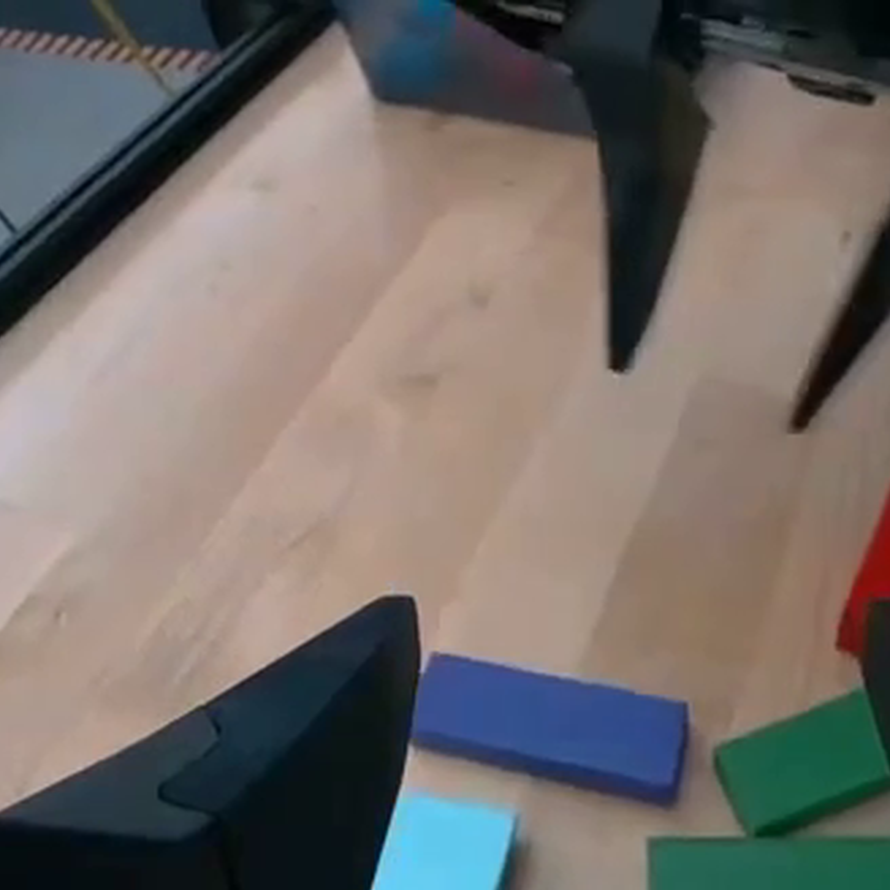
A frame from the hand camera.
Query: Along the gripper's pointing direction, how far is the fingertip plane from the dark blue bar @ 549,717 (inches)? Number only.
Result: 4.2
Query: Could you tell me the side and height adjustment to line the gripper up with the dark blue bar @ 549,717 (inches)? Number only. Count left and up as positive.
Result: (+0.5, -3.2)
